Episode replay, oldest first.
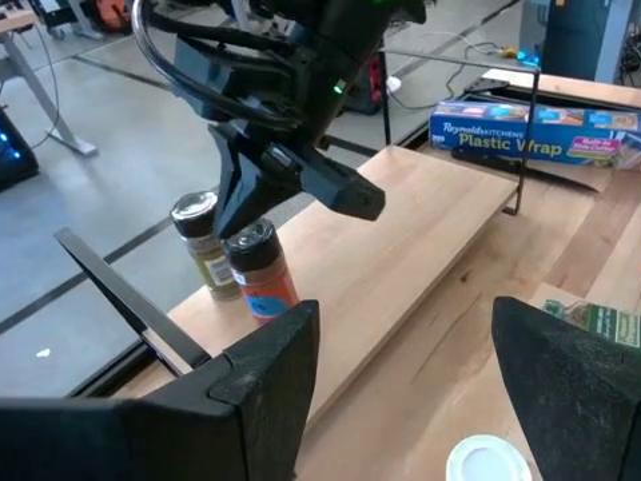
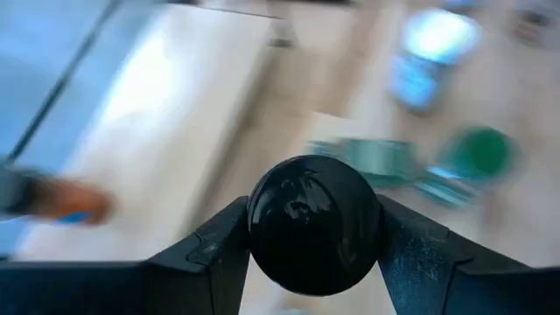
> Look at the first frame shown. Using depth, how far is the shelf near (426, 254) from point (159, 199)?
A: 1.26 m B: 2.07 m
B
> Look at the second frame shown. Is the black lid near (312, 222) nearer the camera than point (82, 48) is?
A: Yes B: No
A
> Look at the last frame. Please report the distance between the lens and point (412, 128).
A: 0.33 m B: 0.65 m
A
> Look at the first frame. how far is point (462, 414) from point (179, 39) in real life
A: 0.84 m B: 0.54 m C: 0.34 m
C
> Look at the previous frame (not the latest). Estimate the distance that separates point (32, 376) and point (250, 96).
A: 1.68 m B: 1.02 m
A
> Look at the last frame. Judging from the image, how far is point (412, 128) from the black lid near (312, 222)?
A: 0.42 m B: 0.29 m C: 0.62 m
B
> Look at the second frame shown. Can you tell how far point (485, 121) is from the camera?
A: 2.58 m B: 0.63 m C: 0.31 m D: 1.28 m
C
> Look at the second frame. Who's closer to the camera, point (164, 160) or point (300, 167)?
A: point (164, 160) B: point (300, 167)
B
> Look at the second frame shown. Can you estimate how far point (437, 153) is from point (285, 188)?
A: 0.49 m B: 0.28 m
B
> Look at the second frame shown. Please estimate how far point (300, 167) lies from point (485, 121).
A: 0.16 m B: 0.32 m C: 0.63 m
B
